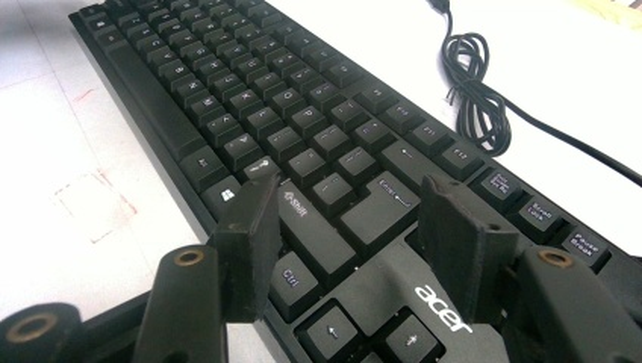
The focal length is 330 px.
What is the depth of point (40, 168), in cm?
18.0
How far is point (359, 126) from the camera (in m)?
0.172
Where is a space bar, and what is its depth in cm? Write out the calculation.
Pixel: (179, 135)
Edge pixels: (141, 108), (165, 92)
Span in the image = √((165 − 141)² + (108 − 92)²) = 29 px
Physical span ≈ 1.6 cm
Distance = focal length × physical span / span in the image = 330 × 1.6 / 29 = 18.2 cm
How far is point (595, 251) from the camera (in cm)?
12.7
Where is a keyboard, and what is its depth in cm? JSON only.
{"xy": [250, 102], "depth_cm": 18.1}
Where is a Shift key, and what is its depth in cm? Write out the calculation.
Pixel: (321, 247)
Edge pixels: (293, 249), (325, 220)
Span in the image = √((325 − 293)² + (249 − 220)²) = 43 px
Physical span ≈ 1.7 cm
Distance = focal length × physical span / span in the image = 330 × 1.7 / 43 = 13.0 cm
